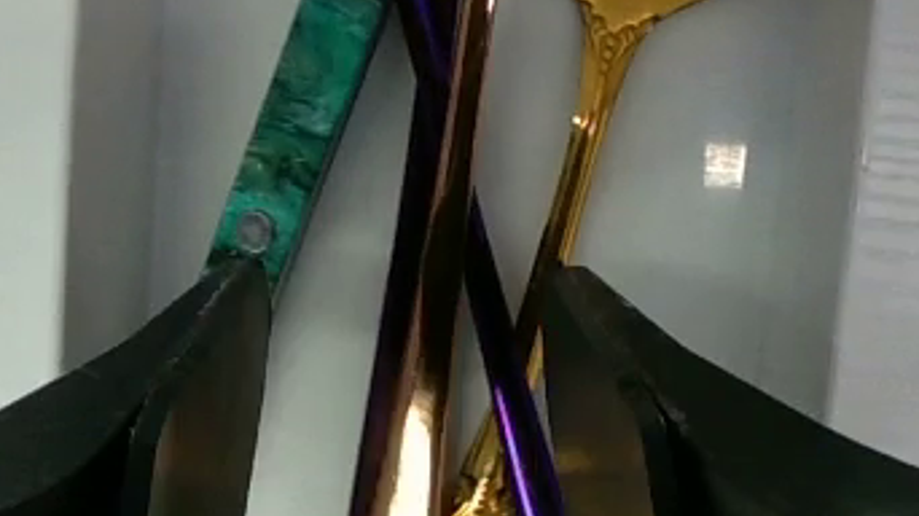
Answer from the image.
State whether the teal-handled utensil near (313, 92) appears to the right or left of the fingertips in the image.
left
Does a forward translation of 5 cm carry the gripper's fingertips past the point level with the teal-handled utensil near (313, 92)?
yes
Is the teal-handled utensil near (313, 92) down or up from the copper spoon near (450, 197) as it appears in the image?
up
